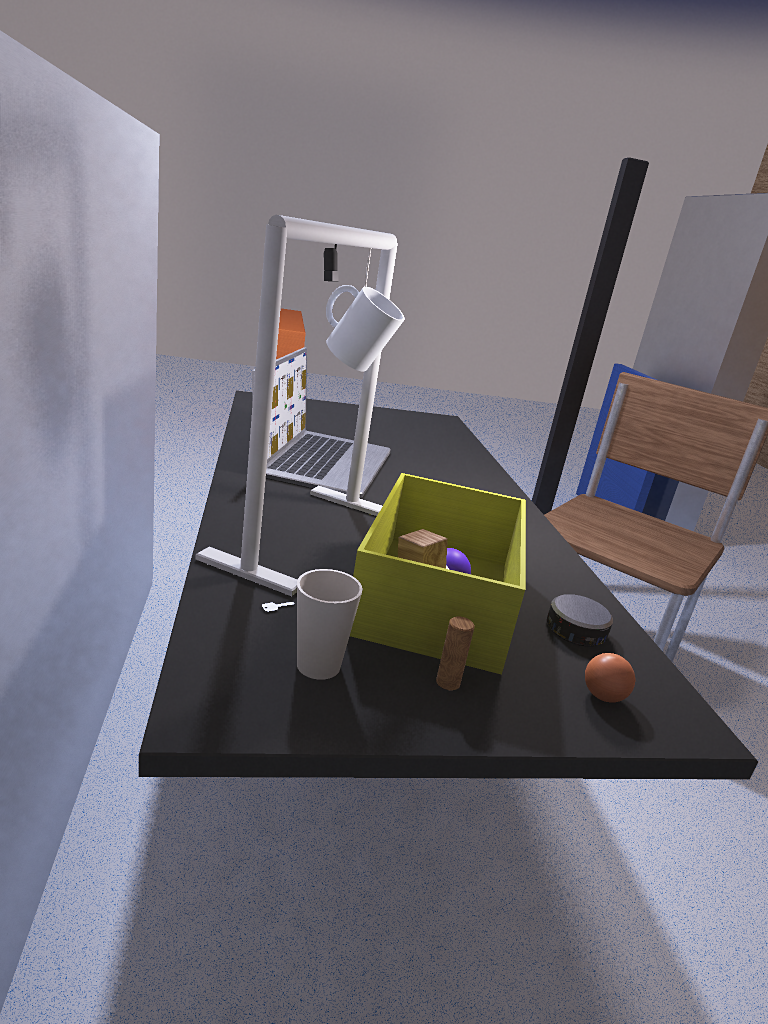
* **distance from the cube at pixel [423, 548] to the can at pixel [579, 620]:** 25 centimetres
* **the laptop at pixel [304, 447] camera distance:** 141 centimetres
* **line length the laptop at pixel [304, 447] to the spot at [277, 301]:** 67 centimetres
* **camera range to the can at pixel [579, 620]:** 87 centimetres
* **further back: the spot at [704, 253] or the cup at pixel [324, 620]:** the spot at [704, 253]
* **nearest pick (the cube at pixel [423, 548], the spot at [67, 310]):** the cube at pixel [423, 548]
